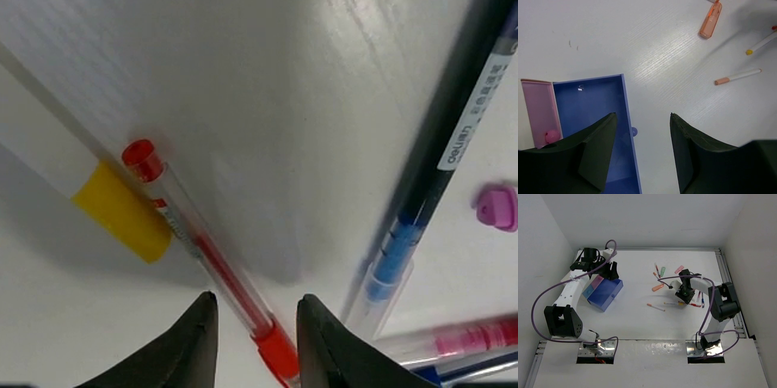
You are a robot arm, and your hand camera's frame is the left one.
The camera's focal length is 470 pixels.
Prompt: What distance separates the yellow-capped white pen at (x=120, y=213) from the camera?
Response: 12.2 centimetres.

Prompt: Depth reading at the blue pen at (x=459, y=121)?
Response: 10.9 centimetres.

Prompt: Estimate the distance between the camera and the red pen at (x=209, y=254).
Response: 14.0 centimetres.

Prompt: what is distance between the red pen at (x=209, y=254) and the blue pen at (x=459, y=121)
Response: 7.7 centimetres.

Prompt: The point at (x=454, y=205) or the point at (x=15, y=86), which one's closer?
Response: The point at (x=15, y=86).

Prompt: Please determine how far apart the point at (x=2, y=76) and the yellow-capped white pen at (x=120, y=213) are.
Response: 4.1 centimetres.

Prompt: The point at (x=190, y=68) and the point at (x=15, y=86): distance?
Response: 3.8 centimetres.

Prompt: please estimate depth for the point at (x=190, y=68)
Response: 10.5 centimetres.

